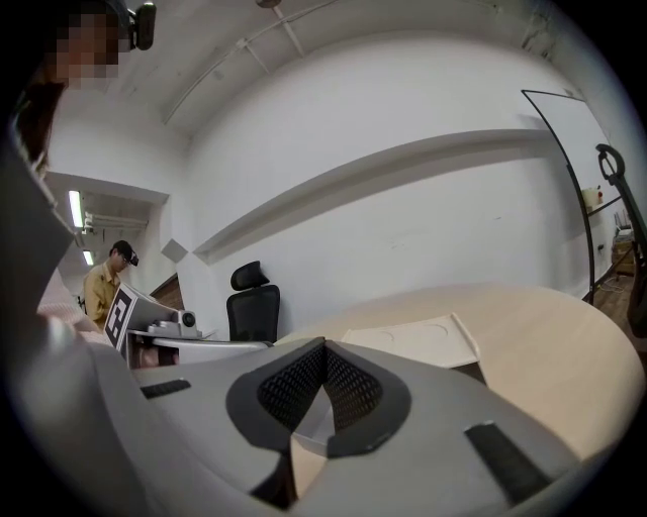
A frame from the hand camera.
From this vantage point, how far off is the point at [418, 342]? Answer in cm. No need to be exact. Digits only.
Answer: 23
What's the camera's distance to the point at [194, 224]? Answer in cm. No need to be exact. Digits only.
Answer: 114
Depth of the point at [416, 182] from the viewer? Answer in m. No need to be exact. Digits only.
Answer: 0.75
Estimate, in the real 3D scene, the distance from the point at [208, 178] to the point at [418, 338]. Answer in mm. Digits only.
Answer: 1726
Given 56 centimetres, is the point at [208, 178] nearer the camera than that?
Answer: no
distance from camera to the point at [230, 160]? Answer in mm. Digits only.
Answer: 985
